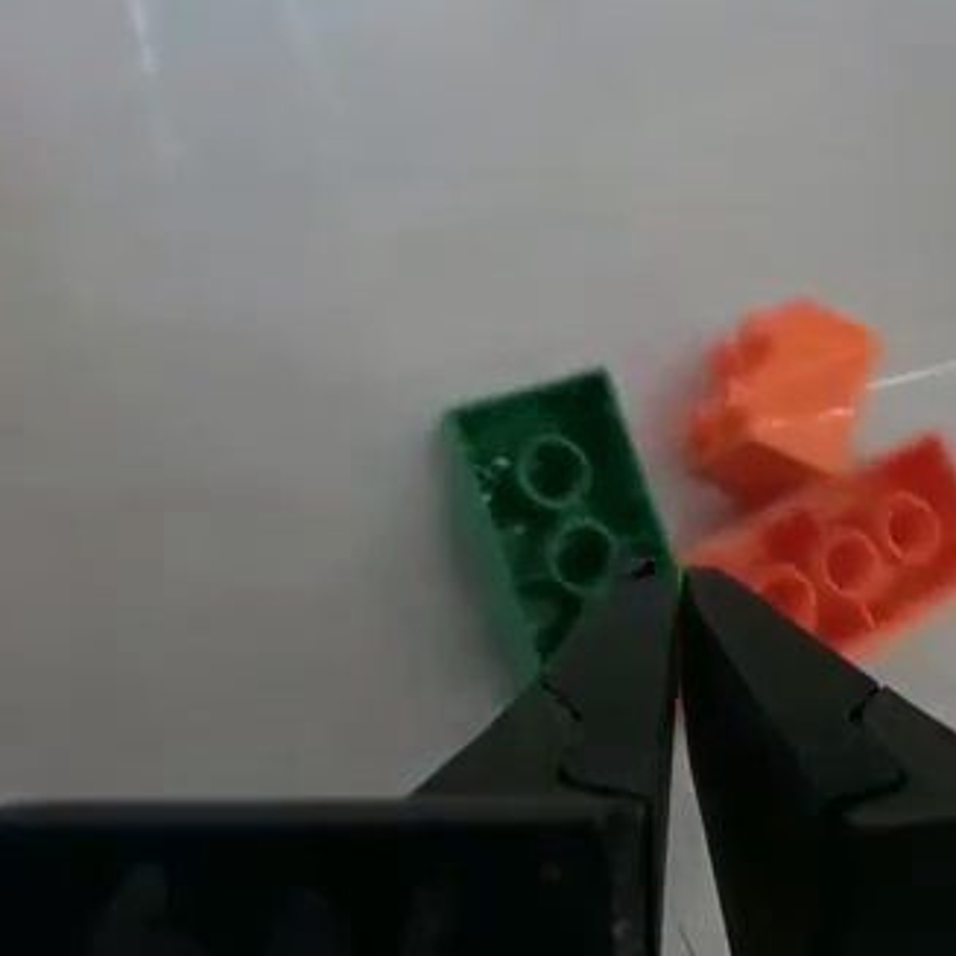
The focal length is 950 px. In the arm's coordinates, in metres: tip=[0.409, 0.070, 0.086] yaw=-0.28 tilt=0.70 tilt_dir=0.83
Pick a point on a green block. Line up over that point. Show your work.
Green block: pixel (559, 501)
Where the gripper would land: (507, 640)
Gap right in the picture ≈ 0.006 m
Gap up in the picture ≈ 0.025 m
Picture right, in the arm's axes = (cos(yaw), sin(yaw)) = (cos(-0.28), sin(-0.28)) = (0.961, -0.276)
Picture up, in the arm's axes = (-sin(yaw), cos(yaw)) = (0.276, 0.961)
Move = gap right · picture right + gap up · picture up = 0.006 · (0.961, -0.276) + 0.025 · (0.276, 0.961) = (0.013, 0.022) m
Goal = tip + move = (0.409, 0.070) + (0.013, 0.022) = (0.422, 0.092) m
Length of the move = √(0.013² + 0.022²) = 0.026 m
Lined up already (within 0.02 m)? 0.026 ≥ 0.02, so no
